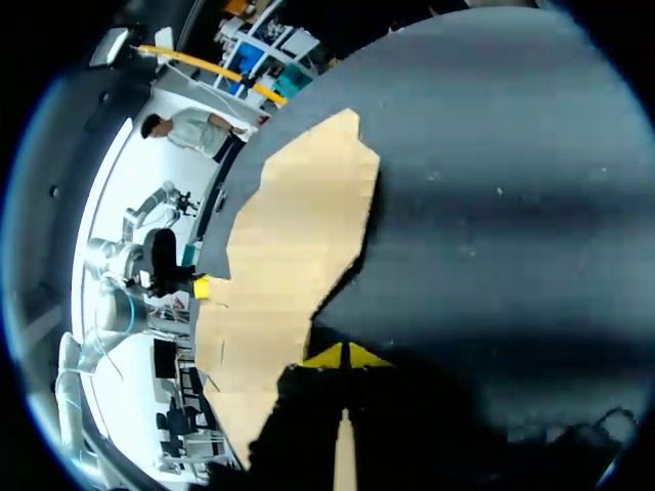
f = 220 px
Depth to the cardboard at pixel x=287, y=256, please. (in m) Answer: 0.170 m
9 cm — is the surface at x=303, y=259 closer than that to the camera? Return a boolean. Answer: False
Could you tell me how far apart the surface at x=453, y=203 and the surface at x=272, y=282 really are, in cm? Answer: 15.0 cm
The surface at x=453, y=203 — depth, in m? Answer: 0.086 m
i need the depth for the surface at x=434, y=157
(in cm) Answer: 9.8 cm
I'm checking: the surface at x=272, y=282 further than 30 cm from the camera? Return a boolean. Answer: False
